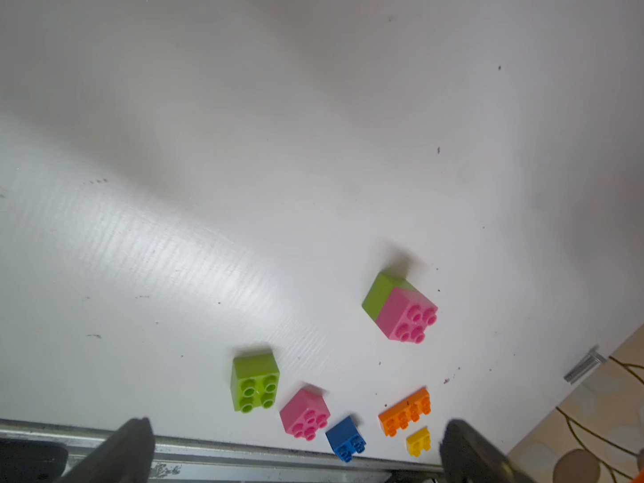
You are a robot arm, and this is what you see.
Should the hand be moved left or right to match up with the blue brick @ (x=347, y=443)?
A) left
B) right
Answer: B
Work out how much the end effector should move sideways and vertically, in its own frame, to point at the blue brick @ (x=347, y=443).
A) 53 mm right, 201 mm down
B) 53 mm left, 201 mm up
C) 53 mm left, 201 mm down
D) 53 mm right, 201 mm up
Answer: A
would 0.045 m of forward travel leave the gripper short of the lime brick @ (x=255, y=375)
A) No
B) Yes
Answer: B
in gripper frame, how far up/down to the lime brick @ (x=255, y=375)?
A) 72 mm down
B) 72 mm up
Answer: A
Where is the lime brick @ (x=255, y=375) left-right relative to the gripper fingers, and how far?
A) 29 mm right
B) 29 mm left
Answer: B
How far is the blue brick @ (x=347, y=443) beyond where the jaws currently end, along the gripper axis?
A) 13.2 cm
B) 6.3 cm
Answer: A
